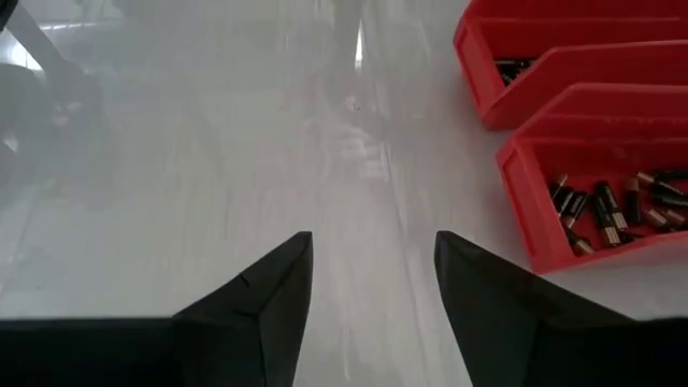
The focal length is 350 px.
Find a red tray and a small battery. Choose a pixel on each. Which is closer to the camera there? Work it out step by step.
Red tray: at (607, 132), depth ≈ 24.8 cm
Small battery: at (603, 188), depth ≈ 28.5 cm
Depths: 24.8 < 28.5
Closer to the camera: red tray
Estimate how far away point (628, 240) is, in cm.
26.6
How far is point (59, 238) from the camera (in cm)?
24.7
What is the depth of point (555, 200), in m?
0.282
